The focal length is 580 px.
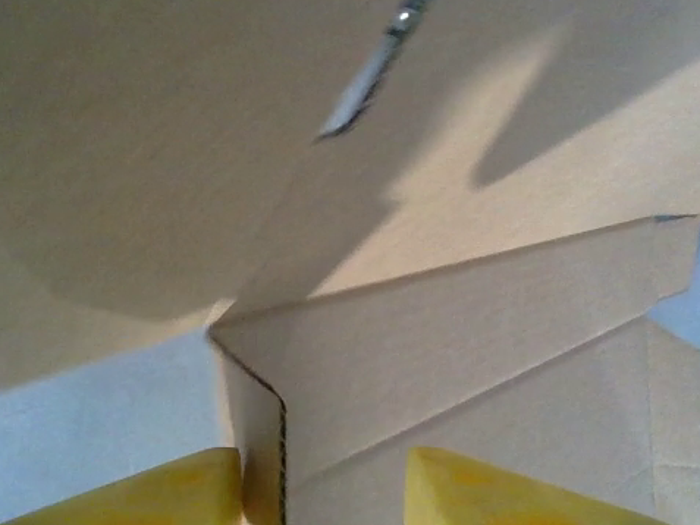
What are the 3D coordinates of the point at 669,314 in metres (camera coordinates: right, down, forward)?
(0.156, 0.025, 0.287)

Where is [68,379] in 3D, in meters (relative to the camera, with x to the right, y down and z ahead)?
(-0.094, 0.039, 0.188)

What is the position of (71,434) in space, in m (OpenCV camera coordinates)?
(-0.092, 0.057, 0.185)

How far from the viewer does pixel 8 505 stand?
6.90 inches

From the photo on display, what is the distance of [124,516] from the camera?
0.070 m

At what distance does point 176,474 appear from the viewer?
0.079 meters

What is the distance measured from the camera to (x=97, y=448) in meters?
0.187

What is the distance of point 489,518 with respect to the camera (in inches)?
2.78

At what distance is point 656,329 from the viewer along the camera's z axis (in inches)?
10.71

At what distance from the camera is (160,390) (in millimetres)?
198

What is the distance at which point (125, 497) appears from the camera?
7.2 cm

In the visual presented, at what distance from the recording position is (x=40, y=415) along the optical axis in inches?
7.19
